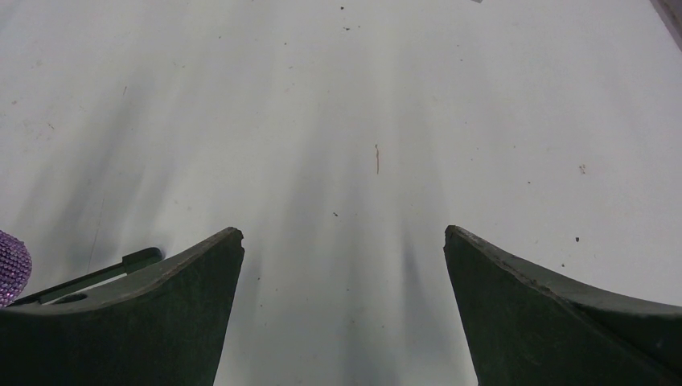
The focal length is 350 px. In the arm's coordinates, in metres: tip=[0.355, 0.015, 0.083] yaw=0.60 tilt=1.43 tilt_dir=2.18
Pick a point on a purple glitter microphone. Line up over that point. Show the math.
Purple glitter microphone: at (15, 259)
Going straight down, the gripper lands at: (354, 283)
Gap right in the picture ≈ -0.144 m
Gap up in the picture ≈ -0.008 m (measured in the arm's xy plane; from this camera angle, the point appears above the landing spot)
Picture right, in the arm's axes = (cos(yaw), sin(yaw)) = (cos(0.60), sin(0.60)) = (0.825, 0.565)
Picture up, in the arm's axes = (-sin(yaw), cos(yaw)) = (-0.565, 0.825)
Move = gap right · picture right + gap up · picture up = -0.144 · (0.825, 0.565) + (-0.008) · (-0.565, 0.825) = (-0.114, -0.088) m
Target = tip + move = (0.355, 0.015) + (-0.114, -0.088) = (0.241, -0.073) m
Length of the move = √((-0.114)² + (-0.088)²) = 0.144 m
Lined up already (within 0.02 m)? 0.144 ≥ 0.02, so no
